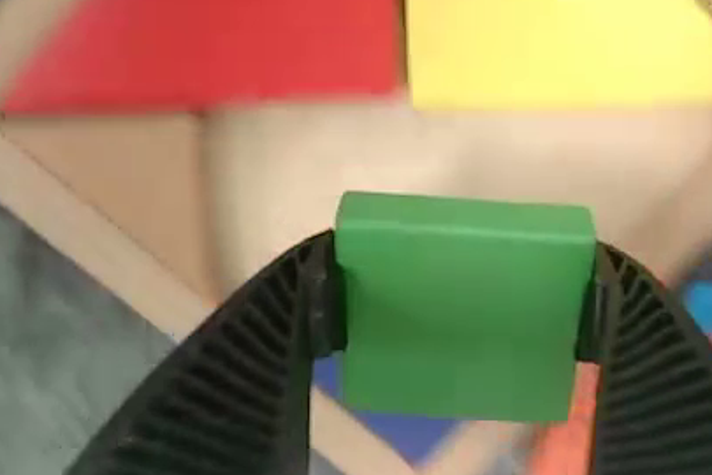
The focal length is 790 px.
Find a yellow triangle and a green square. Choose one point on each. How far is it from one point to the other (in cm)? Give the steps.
Yellow triangle: pixel (544, 6), depth ≈ 14.0 cm
Green square: pixel (464, 289), depth ≈ 11.7 cm
Difference across the image ≈ 4.8 cm
Depth difference = 14.0 - 11.7 = 2.3 cm
Total distance = sqrt(difference across the image^2 + depth difference^2) = sqrt(4.8^2 + 2.3^2) = 5.3 cm
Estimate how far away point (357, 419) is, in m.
0.152
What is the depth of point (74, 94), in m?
0.136
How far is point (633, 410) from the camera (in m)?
0.090
